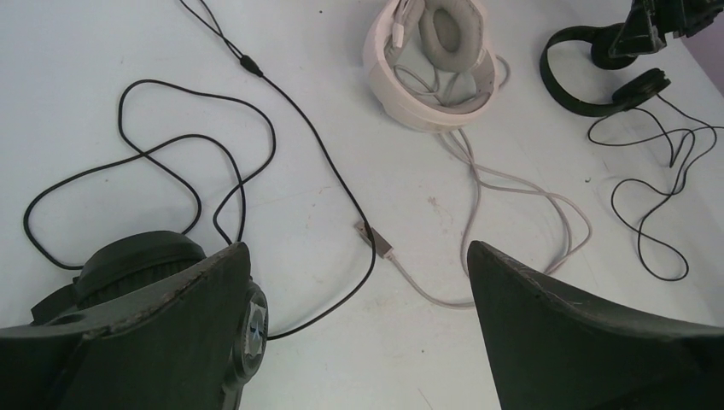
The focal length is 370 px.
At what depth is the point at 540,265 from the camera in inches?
17.63

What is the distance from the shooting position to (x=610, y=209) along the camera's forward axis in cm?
50.2

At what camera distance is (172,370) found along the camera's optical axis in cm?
8.7

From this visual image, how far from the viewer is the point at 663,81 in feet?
1.77

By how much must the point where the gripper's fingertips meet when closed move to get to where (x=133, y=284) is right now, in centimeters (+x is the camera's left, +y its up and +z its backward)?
(17.0, -4.0, -12.2)

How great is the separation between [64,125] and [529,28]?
0.69 meters

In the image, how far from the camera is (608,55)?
591 mm

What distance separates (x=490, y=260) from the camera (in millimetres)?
124

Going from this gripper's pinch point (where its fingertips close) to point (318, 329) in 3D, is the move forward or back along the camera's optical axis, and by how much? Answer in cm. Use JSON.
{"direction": "forward", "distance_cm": 22.3}

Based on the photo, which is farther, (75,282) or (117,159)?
(117,159)

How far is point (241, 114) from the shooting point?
17.83 inches

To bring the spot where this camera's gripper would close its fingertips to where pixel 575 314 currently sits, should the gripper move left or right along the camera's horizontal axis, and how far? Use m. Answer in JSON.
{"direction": "right", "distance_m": 0.047}

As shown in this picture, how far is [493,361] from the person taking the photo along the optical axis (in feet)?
0.40

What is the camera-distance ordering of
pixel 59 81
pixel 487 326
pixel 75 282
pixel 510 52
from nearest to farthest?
pixel 487 326 → pixel 75 282 → pixel 59 81 → pixel 510 52

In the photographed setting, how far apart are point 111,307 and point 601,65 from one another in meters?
0.74

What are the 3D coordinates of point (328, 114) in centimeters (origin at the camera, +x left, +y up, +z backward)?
(4.7, 11.8, -47.7)

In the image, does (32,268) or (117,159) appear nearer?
(32,268)

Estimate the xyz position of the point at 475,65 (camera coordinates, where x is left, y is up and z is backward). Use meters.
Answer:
(-0.154, 0.195, -0.506)

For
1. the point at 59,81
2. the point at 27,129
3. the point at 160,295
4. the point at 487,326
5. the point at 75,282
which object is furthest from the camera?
the point at 59,81

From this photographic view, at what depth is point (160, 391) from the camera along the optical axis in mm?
82

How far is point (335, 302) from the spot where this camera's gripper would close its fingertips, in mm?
253

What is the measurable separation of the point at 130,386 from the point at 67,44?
0.55m

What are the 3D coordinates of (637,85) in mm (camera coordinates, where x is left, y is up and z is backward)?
(-404, 178, -538)

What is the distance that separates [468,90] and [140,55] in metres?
0.44

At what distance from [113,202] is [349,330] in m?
0.28

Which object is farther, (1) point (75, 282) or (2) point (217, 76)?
(2) point (217, 76)

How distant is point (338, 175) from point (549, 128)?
32.8cm
